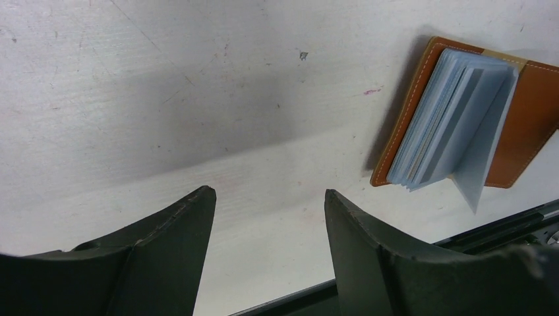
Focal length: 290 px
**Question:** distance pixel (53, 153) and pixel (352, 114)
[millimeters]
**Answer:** 169

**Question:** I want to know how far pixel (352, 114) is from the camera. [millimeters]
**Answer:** 188

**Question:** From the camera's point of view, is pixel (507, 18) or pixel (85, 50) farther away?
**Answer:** pixel (507, 18)

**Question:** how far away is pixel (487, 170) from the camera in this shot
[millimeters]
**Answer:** 212

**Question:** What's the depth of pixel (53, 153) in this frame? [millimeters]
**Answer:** 139

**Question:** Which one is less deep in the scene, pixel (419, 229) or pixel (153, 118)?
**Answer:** pixel (153, 118)

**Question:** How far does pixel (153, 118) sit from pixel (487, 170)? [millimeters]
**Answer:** 233

